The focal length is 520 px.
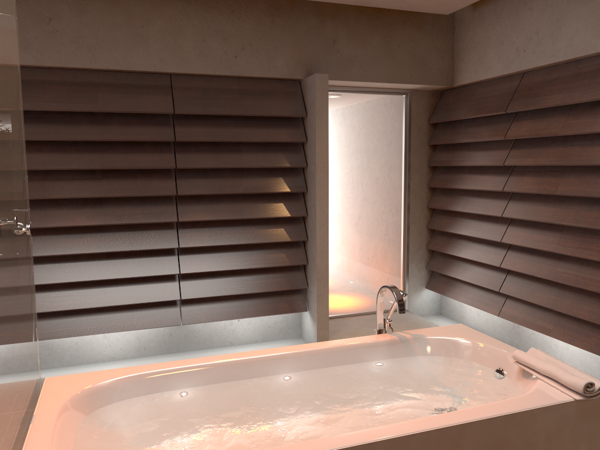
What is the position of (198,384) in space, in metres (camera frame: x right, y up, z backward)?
(-0.43, -0.68, -2.20)

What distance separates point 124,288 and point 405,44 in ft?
9.50

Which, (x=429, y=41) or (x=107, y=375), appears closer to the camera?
(x=107, y=375)

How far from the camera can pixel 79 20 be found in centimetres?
342

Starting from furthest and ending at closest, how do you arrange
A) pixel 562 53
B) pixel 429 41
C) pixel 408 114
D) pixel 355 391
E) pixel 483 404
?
pixel 408 114
pixel 429 41
pixel 562 53
pixel 355 391
pixel 483 404

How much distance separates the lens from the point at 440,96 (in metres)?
4.69

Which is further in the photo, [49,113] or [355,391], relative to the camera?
[49,113]

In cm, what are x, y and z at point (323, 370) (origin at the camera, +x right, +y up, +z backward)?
(11, -66, -236)

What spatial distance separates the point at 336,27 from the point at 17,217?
9.79 ft

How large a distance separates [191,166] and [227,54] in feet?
2.83

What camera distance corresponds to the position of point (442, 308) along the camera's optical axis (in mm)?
4895

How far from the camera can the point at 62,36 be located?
3.39m

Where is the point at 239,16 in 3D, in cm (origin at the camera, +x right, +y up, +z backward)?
(-44, 151, -376)

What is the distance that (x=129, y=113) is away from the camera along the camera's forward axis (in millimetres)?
3603

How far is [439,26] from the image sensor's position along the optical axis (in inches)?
170

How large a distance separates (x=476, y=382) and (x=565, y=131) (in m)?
1.88

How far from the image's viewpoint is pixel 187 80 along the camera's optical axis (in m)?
3.74

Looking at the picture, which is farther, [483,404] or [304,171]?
[304,171]

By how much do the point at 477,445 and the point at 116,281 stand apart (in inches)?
107

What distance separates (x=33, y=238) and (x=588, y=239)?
11.7 feet

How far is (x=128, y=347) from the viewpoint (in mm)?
3842

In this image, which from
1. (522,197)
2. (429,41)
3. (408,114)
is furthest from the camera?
(408,114)

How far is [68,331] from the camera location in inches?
139
